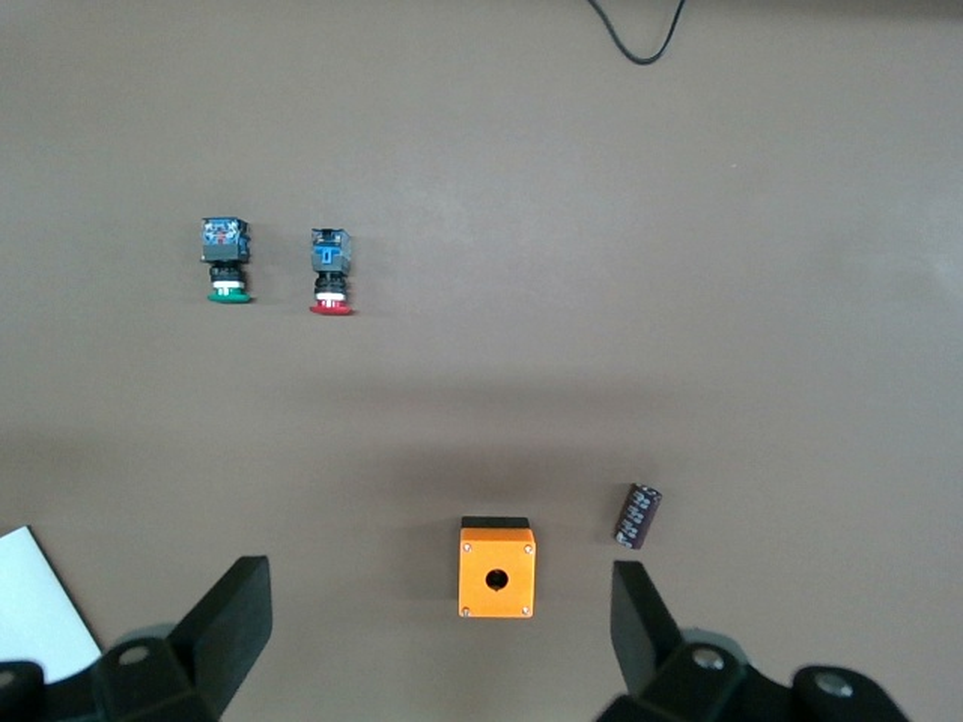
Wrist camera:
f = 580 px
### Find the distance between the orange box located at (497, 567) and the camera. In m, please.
0.558

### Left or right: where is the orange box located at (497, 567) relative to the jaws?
right

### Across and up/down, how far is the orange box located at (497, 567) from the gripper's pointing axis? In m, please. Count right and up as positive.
(0.026, -0.181)

